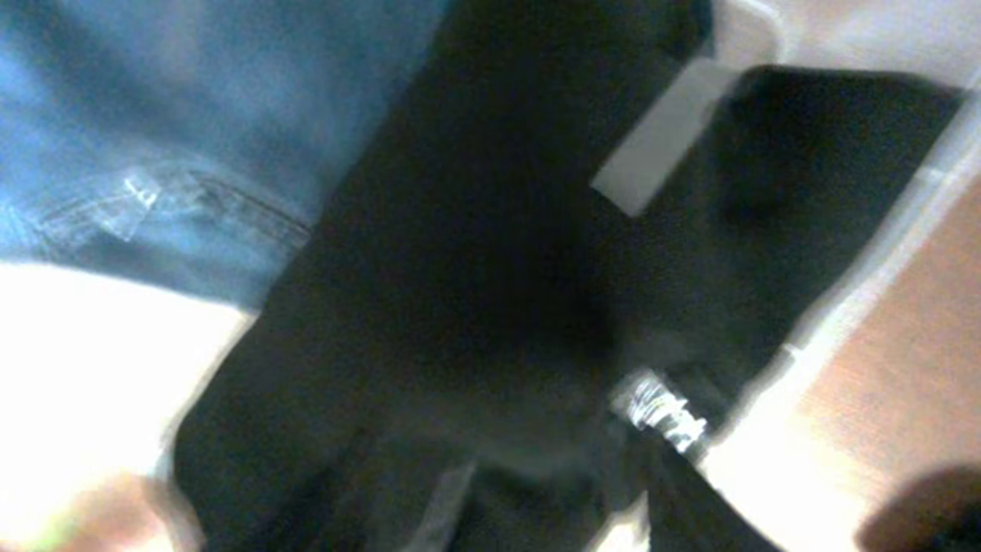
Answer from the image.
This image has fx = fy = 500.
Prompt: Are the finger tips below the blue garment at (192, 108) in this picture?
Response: Yes.

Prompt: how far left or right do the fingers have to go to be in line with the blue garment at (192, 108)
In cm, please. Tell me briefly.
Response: From here, 10.4cm to the left.

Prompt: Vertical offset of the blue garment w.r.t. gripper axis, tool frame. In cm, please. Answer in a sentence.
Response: Nudge it 5.2cm up.

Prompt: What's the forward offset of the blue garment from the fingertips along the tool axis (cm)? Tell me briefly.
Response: Still 10.9cm.

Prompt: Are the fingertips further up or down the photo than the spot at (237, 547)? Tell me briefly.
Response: The fingertips are further up in the photo.

